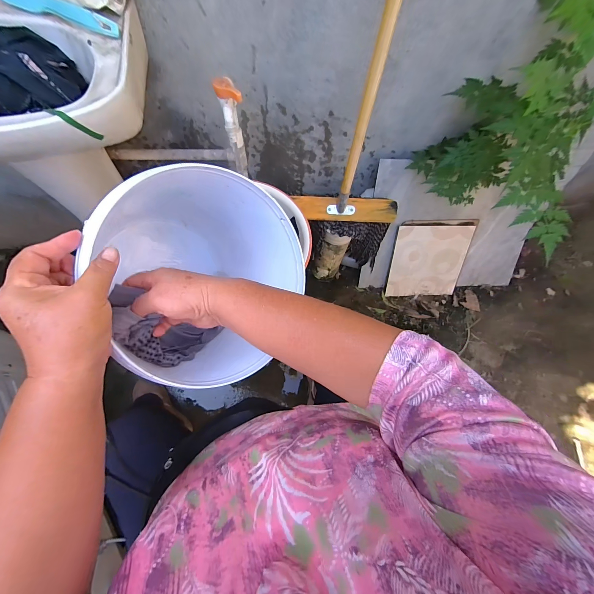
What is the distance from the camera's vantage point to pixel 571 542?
12.6 cm

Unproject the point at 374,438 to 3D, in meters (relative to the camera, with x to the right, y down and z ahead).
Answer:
(0.075, 0.136, 0.260)

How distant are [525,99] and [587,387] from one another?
105.0cm

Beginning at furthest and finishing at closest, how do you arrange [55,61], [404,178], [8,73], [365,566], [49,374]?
[404,178] → [55,61] → [8,73] → [49,374] → [365,566]

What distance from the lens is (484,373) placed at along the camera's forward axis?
3.368ft

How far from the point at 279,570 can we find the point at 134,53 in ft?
2.315

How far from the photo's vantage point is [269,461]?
26.9 centimetres

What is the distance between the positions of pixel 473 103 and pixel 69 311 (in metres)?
0.942

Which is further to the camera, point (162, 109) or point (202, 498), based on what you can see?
point (162, 109)

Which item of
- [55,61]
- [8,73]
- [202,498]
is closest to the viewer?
[202,498]

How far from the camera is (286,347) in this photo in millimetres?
264

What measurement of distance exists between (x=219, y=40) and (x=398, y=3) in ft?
1.190

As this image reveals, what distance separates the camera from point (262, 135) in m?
0.789

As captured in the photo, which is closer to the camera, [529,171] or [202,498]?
[202,498]

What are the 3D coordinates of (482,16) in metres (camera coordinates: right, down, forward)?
(0.421, -0.635, 0.610)

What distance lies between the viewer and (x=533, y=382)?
1017mm

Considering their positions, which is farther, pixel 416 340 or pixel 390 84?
pixel 390 84

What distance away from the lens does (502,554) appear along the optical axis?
0.134 m

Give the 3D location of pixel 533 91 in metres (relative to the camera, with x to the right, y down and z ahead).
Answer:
(0.505, -0.439, 0.576)

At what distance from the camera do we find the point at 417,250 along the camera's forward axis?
1.038m

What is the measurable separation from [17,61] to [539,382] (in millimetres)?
1596

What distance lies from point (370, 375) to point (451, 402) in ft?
0.207

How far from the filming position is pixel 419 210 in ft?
3.335
